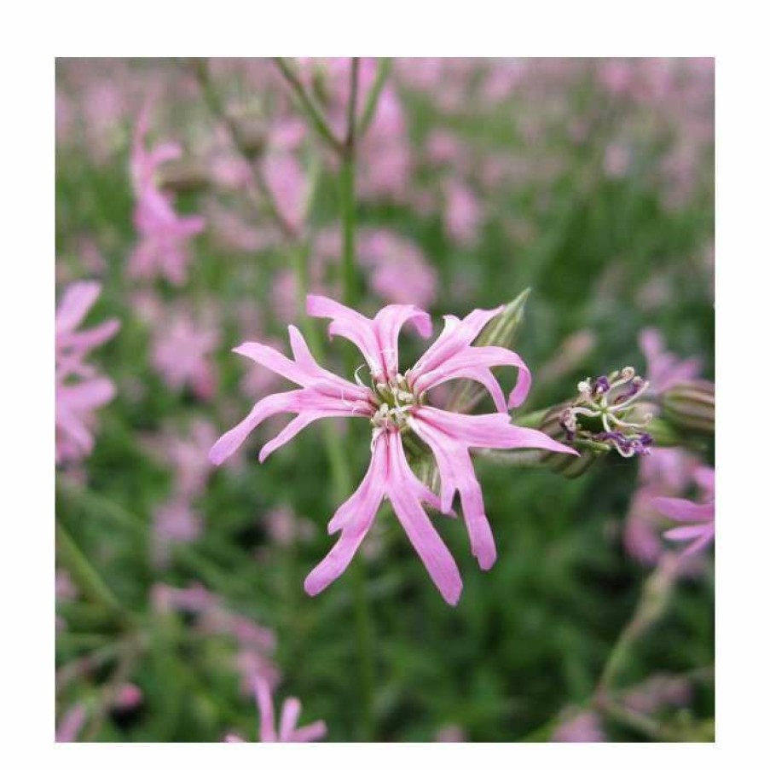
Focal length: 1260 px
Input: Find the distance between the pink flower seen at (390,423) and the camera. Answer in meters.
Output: 0.127 meters
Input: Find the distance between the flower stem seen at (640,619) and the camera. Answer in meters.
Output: 0.173 meters
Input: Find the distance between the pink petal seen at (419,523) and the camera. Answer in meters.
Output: 0.119 meters
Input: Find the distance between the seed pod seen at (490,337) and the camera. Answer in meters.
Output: 0.135 meters
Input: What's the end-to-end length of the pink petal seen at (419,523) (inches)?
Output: 0.7 inches
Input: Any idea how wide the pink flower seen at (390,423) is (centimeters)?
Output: 3.3 centimeters
